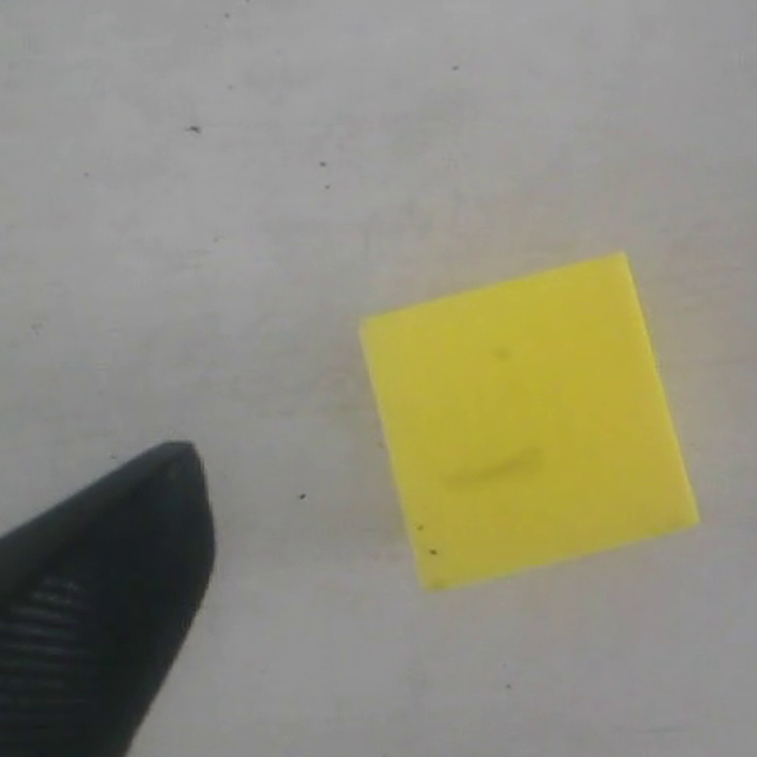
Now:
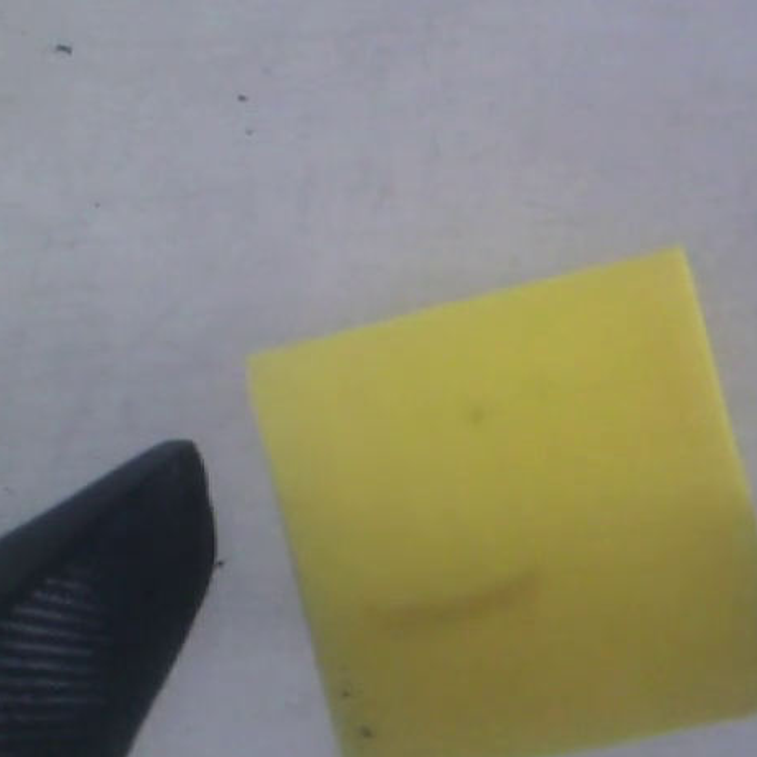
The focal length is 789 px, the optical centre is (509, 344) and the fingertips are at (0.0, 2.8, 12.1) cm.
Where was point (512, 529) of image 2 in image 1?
[525, 424]
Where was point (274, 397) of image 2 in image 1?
[378, 344]
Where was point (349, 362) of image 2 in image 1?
[424, 323]
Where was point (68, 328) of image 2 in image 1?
[193, 324]
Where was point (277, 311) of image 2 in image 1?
[349, 308]
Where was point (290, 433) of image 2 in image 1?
[387, 367]
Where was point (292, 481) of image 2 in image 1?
[388, 396]
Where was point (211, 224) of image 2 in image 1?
[302, 249]
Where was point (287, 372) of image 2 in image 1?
[386, 329]
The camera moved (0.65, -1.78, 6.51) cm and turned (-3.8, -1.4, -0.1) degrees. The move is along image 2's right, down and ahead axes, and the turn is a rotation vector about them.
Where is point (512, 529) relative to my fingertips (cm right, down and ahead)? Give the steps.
Same point in image 1: (525, 424)
Lens distortion: small
With the camera's turn undone = (525, 424) rotated by (3.8, 1.4, 0.1) degrees = (544, 371)
Parallax in y = 371 - 529 = -158 px
Pixels from centre = 371 - 344 = 27 px
Depth = (focal length * move down - pixels from centre * move ahead) / parallax = (789 * (-1.78) - 27 * 6.51) / (-158) = (-1404.42 - 175.77) / (-158) = -1580.19 / (-158) = 10.0 cm
Right of the camera = (x - centre x) * depth / focal length = (512 - 509) * 10.0 / 789 = 0.0 cm
Down from the camera = (y - centre y) * depth / focal length = (529 - 344) * 10.0 / 789 = 2.3 cm
Offset = (right, down, depth) - fingertips = (0.0, 2.3, 10.0) - (0.0, 2.8, 12.1) = (0.0, -0.5, -2.1) cm
Is that point where the fingertips would close? maybe
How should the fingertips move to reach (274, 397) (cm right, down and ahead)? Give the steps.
Same point in image 1: (378, 344)
Lens distortion: small
With the camera's turn undone = (378, 344) rotated by (3.8, 1.4, 0.1) degrees = (398, 291)
Parallax in x = 398 - 274 = 124 px
Pixels from centre = 398 - 509 = -111 px
Depth = (focal length * move right - pixels from centre * move ahead) / parallax = (789 * 0.65 - (-111) * 6.51) / 124 = (512.85 - (-722.61)) / 124 = 1235.46 / 124 = 10.0 cm
Right of the camera = (x - centre x) * depth / focal length = (274 - 509) * 10.0 / 789 = -3.0 cm
Down from the camera = (y - centre y) * depth / focal length = (397 - 344) * 10.0 / 789 = 0.7 cm
Offset = (right, down, depth) - fingertips = (-3.0, 0.7, 10.0) - (0.0, 2.8, 12.1) = (-3.0, -2.1, -2.1) cm
Is that point where the fingertips would close? no
